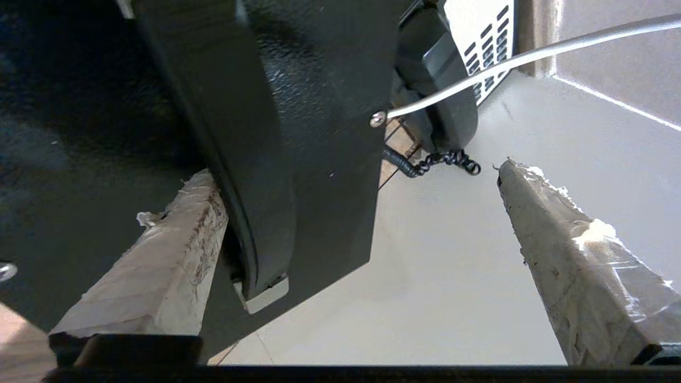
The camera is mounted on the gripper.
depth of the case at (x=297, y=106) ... 11.9 cm
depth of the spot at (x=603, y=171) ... 35.6 cm
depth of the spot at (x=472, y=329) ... 37.6 cm
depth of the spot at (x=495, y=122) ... 43.1 cm
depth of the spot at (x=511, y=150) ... 41.0 cm
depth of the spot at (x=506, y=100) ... 43.2 cm
